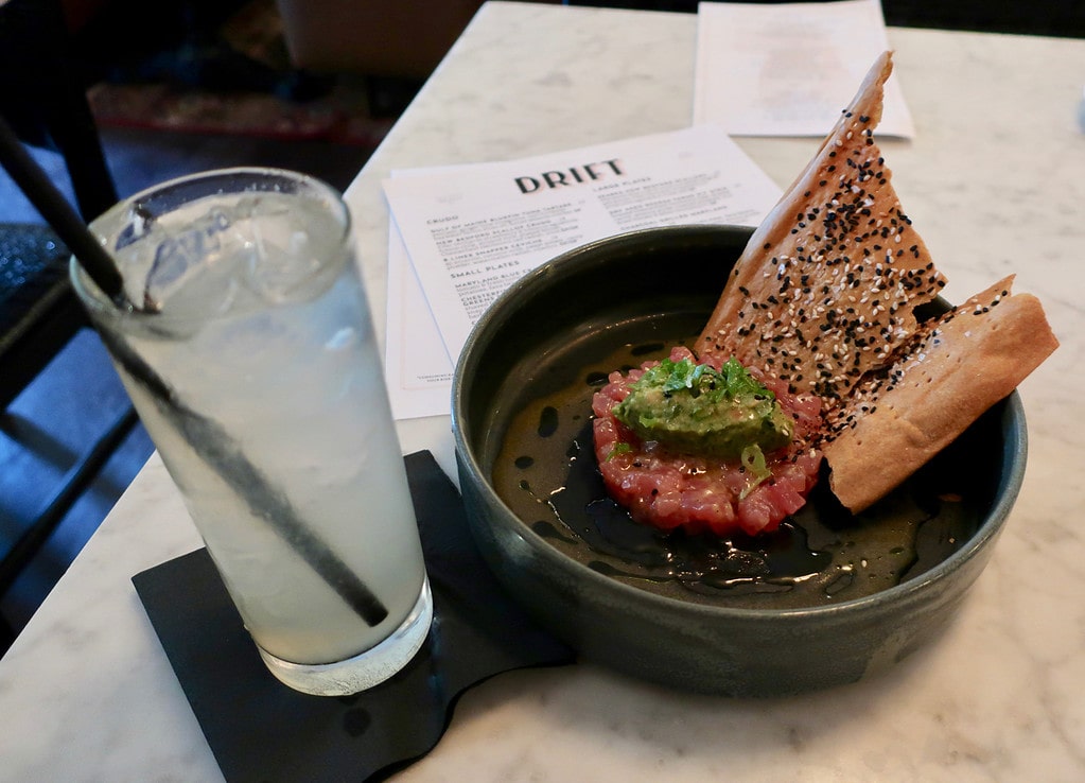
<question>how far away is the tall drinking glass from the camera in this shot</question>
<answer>12.5 inches</answer>
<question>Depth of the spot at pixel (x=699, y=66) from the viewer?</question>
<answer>27.6 inches</answer>
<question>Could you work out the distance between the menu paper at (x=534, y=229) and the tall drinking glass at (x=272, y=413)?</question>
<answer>10.6 inches</answer>
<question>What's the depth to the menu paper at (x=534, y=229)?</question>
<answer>22.4 inches</answer>
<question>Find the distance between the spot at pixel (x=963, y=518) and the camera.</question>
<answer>15.8 inches</answer>
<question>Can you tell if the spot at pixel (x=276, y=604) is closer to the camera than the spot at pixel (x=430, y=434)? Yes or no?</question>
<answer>yes</answer>
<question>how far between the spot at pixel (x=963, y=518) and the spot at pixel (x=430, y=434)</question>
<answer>7.3 inches</answer>
